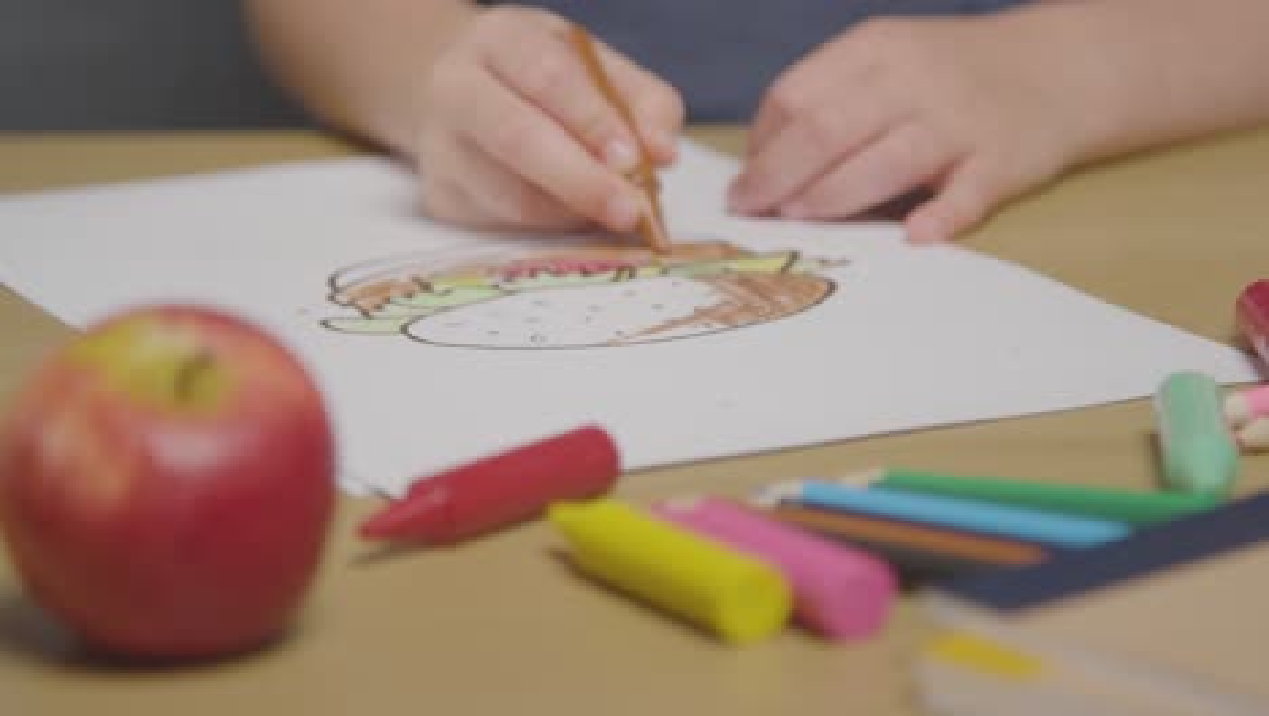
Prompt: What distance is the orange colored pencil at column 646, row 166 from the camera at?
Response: Approx. 62.1 inches

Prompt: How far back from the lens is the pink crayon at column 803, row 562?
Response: Approx. 41.4 inches

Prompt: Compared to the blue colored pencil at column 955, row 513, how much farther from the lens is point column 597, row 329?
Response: Approx. 11.9 inches

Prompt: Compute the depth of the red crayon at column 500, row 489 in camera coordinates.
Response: Approx. 44.8 inches

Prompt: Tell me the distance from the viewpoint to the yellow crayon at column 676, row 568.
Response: Approx. 41.8 inches

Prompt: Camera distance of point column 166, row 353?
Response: Approx. 39.4 inches

